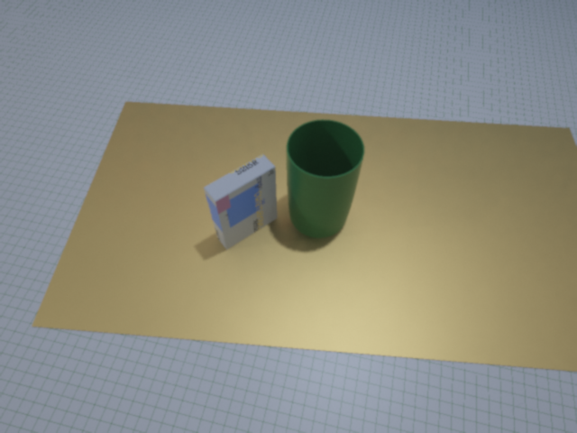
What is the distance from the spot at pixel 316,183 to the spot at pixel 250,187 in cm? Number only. 6.5
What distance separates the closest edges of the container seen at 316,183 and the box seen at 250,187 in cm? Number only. 1.1
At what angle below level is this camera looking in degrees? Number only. 57
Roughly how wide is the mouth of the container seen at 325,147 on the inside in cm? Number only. 7.0
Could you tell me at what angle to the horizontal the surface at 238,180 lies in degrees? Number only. 1
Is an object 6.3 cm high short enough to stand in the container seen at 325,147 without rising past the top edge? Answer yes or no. Yes
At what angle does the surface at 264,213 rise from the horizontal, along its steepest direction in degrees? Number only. 90
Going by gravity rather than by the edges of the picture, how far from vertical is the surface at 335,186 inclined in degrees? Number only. 0
